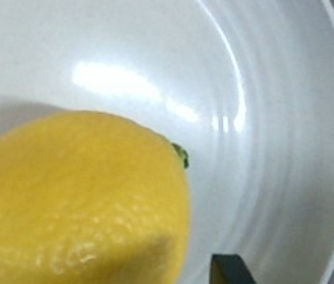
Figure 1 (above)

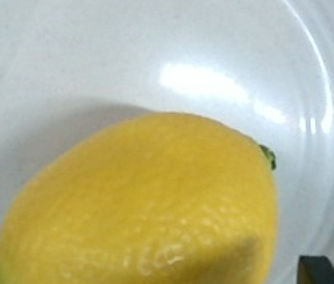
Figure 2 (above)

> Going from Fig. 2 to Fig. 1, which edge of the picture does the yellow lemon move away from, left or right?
right
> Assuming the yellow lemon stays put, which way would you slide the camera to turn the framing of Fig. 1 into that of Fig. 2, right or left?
left
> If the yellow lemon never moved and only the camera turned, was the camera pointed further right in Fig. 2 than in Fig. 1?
no
